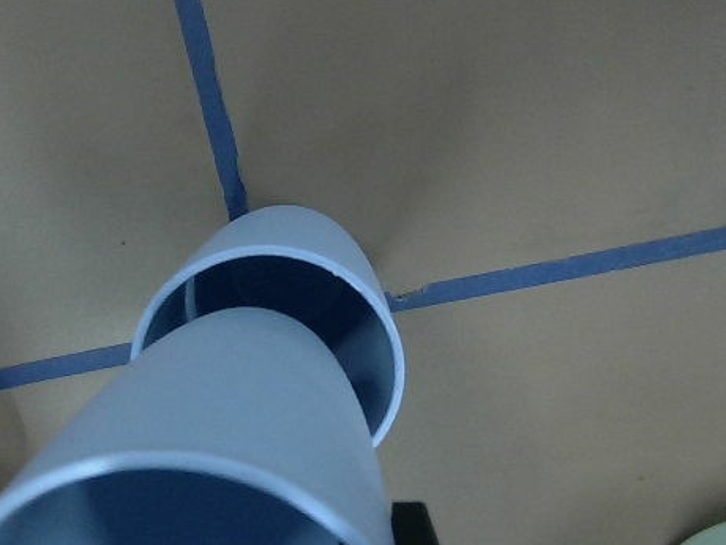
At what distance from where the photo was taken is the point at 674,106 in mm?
293

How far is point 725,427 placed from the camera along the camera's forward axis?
338 mm

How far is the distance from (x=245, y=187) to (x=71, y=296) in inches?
3.57

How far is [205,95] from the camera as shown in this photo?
288 millimetres

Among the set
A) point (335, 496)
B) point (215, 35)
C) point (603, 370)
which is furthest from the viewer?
point (603, 370)

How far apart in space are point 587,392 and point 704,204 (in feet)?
0.307

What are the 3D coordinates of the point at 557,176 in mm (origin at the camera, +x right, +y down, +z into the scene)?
(78, -39, 300)

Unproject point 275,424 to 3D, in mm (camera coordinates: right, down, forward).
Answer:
(-16, 28, 136)

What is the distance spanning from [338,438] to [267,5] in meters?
0.189

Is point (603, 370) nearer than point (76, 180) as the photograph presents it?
No

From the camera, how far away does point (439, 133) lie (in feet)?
0.965

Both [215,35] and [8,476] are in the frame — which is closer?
[215,35]

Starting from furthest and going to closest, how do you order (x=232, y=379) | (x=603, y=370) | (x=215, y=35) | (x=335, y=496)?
(x=603, y=370) > (x=215, y=35) > (x=232, y=379) > (x=335, y=496)

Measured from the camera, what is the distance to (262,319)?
200 mm

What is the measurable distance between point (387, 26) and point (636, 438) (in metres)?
0.213

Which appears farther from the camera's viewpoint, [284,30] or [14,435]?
[14,435]

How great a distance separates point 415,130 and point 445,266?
58 mm

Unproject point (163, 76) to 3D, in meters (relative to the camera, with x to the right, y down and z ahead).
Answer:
(-0.078, -0.076, 0.285)

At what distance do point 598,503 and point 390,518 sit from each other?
0.235m

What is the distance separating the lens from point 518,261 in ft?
1.022

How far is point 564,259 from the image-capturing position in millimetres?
312

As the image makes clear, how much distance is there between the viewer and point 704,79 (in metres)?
0.290

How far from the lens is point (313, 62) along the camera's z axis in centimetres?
28.5
